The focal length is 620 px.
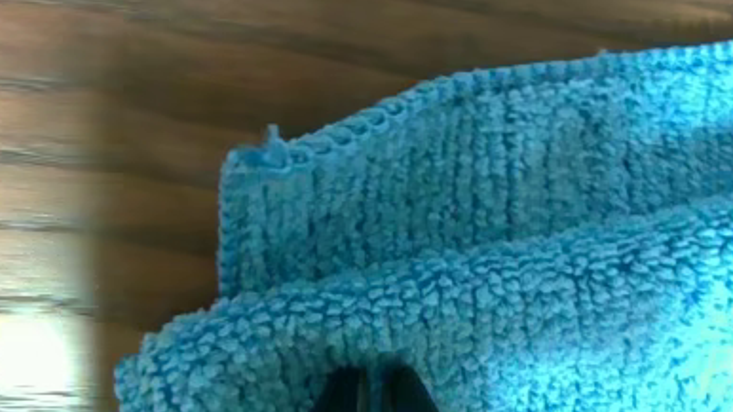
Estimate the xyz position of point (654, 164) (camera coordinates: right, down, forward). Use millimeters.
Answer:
(48, -7, 102)

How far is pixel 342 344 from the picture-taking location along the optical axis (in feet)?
0.298

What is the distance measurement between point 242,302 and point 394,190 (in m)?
0.028

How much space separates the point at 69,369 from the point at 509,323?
67mm

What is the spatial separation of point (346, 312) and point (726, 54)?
0.249 feet

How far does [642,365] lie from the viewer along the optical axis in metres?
0.100

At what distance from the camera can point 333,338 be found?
0.090 meters

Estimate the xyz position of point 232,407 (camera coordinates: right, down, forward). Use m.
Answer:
(-0.019, 0.029, 0.091)

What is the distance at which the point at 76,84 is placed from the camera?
0.088 metres

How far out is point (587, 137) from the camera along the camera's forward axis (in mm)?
99

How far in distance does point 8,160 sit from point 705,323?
110 mm

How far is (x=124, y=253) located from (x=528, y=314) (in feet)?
0.203

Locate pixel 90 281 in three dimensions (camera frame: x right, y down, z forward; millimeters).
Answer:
(-41, 11, 93)

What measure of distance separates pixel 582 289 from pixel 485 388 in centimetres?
2.1

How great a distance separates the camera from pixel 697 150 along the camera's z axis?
103 millimetres

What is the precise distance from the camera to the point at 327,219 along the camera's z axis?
3.68 inches

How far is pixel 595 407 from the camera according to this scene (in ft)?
0.330

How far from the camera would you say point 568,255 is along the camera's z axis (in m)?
0.096
